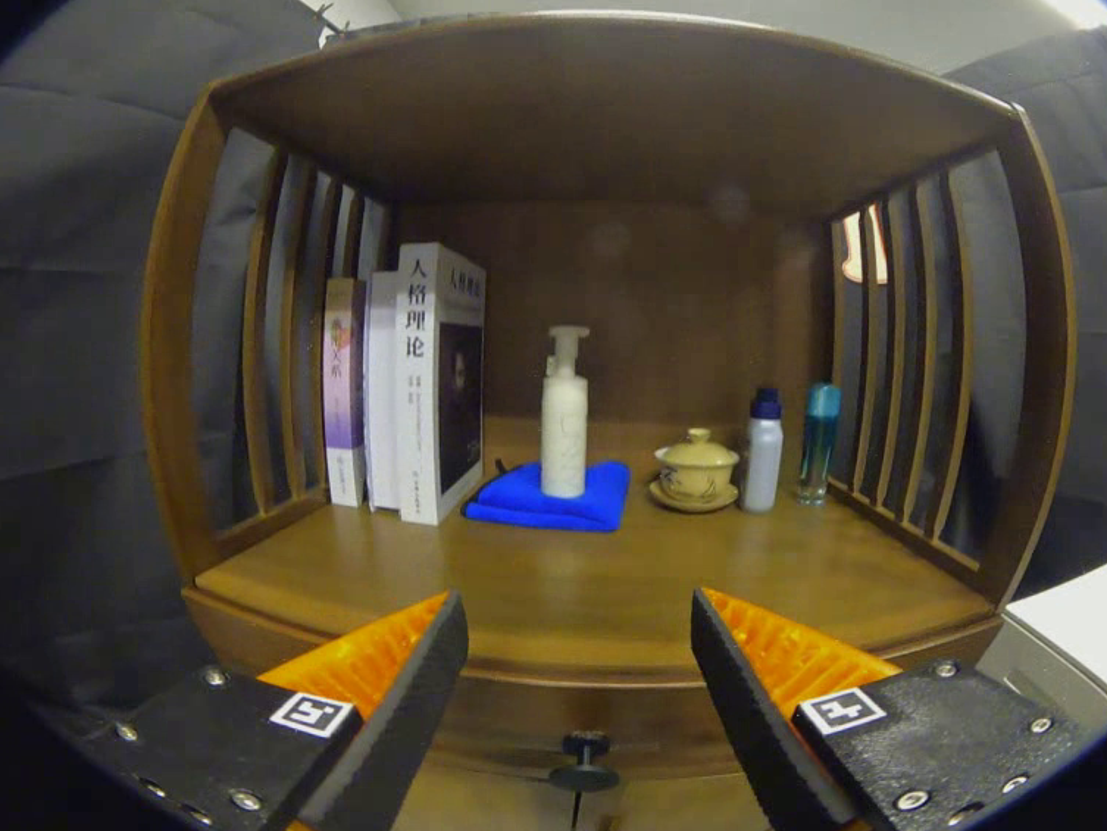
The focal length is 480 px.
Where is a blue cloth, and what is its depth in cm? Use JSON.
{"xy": [512, 503], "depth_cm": 40.5}
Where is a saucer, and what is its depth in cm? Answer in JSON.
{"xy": [728, 496], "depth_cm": 42.9}
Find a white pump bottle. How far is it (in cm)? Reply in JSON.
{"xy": [565, 389], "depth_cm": 43.0}
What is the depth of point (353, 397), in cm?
39.3
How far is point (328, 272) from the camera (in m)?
0.382
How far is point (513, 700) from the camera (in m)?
0.194
